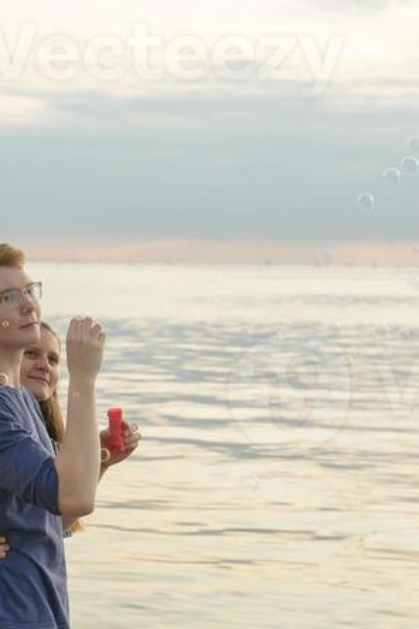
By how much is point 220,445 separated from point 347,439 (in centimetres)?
309

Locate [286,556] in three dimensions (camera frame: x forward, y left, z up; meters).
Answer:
(12.81, -0.63, -1.98)

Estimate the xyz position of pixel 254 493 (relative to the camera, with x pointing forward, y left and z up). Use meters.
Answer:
(16.68, -0.48, -1.91)

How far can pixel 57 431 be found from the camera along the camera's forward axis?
4431 mm

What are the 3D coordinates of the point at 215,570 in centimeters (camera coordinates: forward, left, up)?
(1188, -5, -195)

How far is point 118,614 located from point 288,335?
137 ft

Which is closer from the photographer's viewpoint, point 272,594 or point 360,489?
point 272,594

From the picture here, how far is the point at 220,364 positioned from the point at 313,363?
4321 mm

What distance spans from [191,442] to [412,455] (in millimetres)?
3015

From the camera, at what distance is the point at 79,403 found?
3511 mm

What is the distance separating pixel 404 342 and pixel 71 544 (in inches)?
1511

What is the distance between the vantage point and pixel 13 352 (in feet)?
12.8

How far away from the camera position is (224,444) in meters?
21.0

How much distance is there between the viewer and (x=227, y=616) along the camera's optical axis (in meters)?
10.3

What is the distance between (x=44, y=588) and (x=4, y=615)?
0.40 ft

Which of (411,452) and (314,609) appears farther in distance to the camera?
(411,452)

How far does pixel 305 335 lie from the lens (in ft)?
174

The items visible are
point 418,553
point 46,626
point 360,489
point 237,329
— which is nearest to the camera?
point 46,626

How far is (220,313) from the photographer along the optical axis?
68610 mm

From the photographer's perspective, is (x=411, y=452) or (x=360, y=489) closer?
(x=360, y=489)

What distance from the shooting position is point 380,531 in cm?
1435

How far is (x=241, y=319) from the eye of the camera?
205 ft

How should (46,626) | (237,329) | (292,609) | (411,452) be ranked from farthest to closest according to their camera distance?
(237,329) > (411,452) > (292,609) > (46,626)
